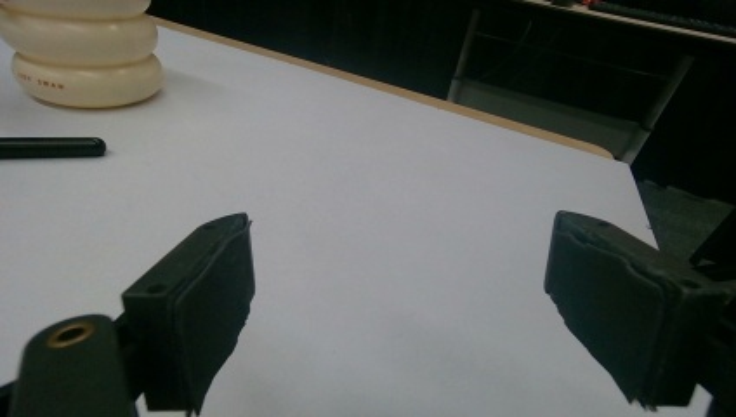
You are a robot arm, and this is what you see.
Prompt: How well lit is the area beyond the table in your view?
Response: Very dark and dim

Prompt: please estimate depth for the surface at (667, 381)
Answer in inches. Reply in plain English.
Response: Seen from the camera, the surface at (667, 381) lies at a depth of 2.6 inches.

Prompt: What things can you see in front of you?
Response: I can see a cream object made of stacked rounded rings, a dark stick-like object, a white tabletop and my two dark gripper fingers.

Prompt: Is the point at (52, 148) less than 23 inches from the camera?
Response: Yes

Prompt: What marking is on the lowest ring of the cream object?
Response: Small reddish-brown lettering

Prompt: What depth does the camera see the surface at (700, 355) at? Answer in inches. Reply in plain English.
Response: Along the camera's viewing axis, the surface at (700, 355) is 2.5 inches out.

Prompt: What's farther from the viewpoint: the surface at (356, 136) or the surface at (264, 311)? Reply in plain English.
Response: Seen from the camera, of the surface at (356, 136) and the surface at (264, 311) the further one is the surface at (356, 136).

